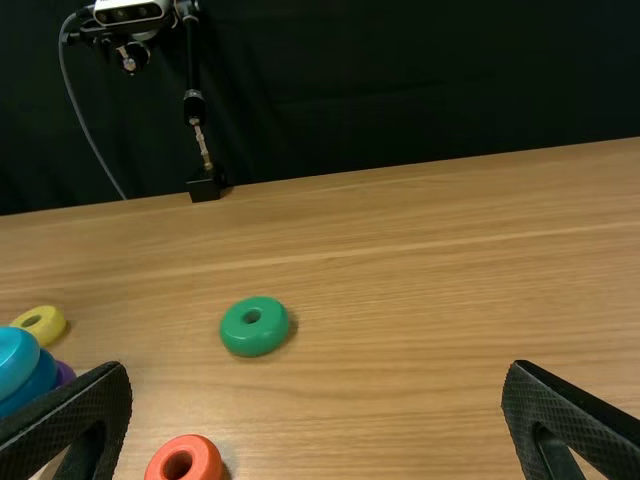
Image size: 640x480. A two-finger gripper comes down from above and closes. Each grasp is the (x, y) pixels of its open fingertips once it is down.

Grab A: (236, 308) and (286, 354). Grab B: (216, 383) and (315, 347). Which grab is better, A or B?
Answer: A

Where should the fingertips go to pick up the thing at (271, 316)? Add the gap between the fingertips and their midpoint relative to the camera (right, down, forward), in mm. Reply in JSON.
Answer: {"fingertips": [[210, 347], [300, 316]], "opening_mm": 79, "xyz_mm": [-48, 76, 329]}

